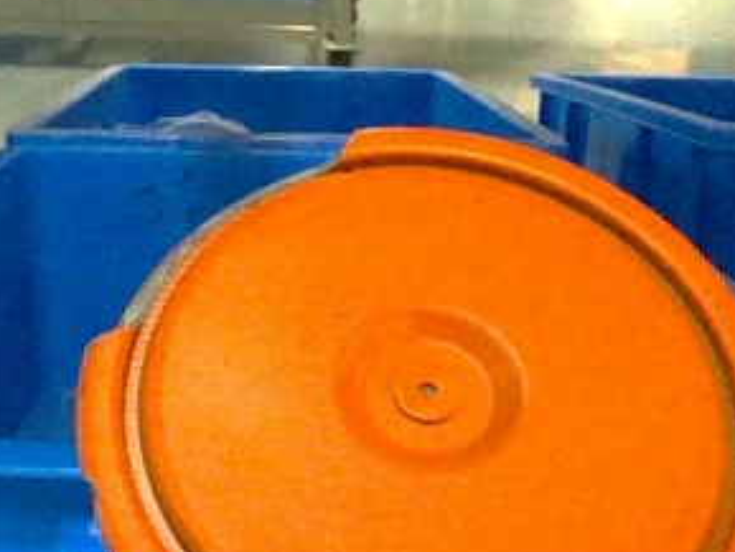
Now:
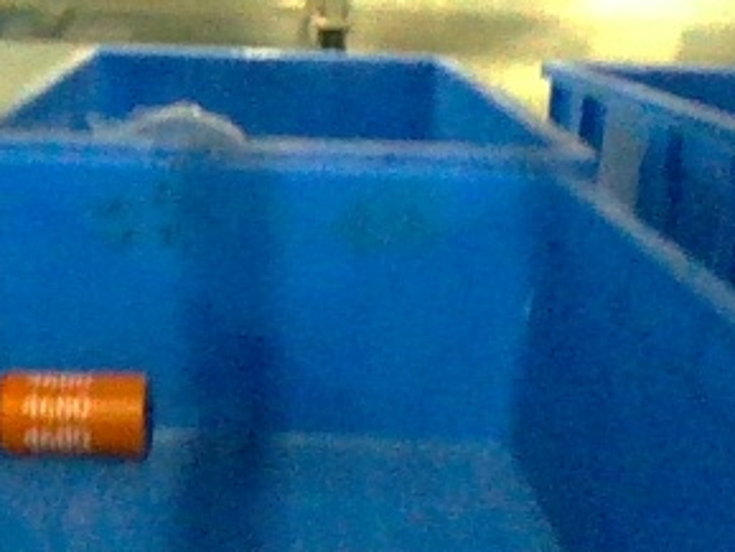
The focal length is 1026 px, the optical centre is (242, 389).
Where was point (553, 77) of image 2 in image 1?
[541, 86]
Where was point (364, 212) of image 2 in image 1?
hidden
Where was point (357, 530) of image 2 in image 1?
hidden
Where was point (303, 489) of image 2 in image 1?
hidden
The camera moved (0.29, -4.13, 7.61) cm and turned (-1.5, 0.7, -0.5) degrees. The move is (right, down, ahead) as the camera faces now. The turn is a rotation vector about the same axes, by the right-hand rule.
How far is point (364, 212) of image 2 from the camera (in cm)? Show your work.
In image 1: hidden, so can't triangulate
Estimated depth ≈ 53.5 cm
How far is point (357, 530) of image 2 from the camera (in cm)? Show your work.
In image 1: hidden, so can't triangulate
Estimated depth ≈ 49.9 cm
